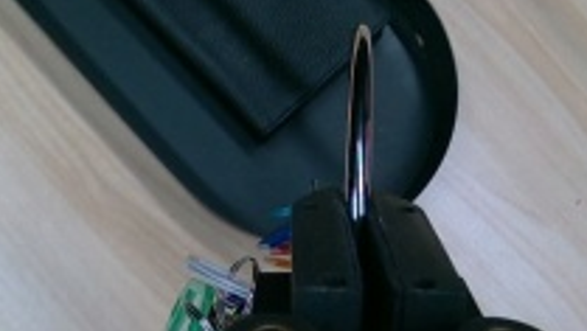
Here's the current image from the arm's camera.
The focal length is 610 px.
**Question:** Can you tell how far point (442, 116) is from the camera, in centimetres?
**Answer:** Roughly 31.8 centimetres from the viewpoint.

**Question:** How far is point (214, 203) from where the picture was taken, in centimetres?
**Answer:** Somewhere near 31.4 centimetres.

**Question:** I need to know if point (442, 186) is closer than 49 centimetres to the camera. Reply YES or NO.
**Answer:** YES

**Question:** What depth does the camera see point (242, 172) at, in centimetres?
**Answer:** It's about 31.8 centimetres away.

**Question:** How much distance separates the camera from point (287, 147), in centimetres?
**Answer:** Estimated at 32.3 centimetres.

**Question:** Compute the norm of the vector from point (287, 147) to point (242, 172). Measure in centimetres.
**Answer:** Somewhere around 2.7 centimetres.

